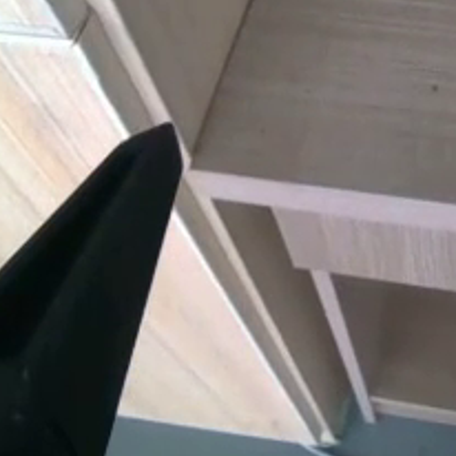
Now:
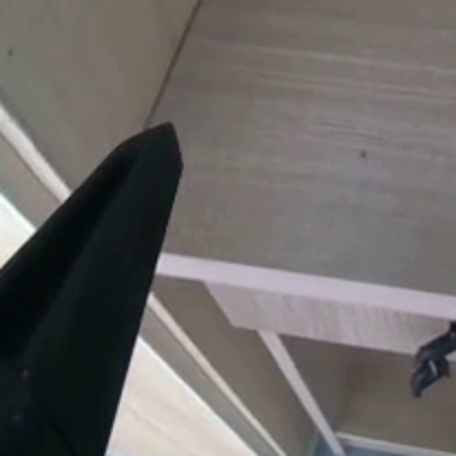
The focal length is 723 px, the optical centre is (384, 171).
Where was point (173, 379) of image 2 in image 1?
[234, 321]
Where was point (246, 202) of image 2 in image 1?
[328, 131]
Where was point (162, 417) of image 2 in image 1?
[213, 368]
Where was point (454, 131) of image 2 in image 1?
out of view
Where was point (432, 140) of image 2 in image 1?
out of view
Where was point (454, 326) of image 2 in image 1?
out of view
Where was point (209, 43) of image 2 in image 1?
out of view
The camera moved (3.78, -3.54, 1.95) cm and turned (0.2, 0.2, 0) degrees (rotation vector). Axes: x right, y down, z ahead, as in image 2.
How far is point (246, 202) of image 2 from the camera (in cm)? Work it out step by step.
Same point in image 1: (328, 131)
Lens distortion: small
Corrected for the turn = (328, 131) rotated by (-0.2, -0.2, 0) degrees = (325, 134)
Parallax in x = 325 - 246 = 79 px
Pixels from centre = 325 - 384 = -59 px
Depth = (focal length · move right - pixels from centre · move ahead) / parallax = (723 · 3.78 - (-59) · 1.95) / 79 = (2732.94 - (-115.05)) / 79 = 2847.99 / 79 = 36.1 cm
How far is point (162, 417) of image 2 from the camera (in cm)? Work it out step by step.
Same point in image 1: (213, 368)
Lens distortion: small
Corrected for the turn = (213, 368) rotated by (-0.2, -0.2, 0) degrees = (210, 371)
Parallax in x = 210 - 162 = 48 px
Pixels from centre = 210 - 384 = -174 px
Depth = (focal length · move right - pixels from centre · move ahead) / parallax = (723 · 3.78 - (-174) · 1.95) / 48 = (2732.94 - (-339.3)) / 48 = 3072.24 / 48 = 64.0 cm
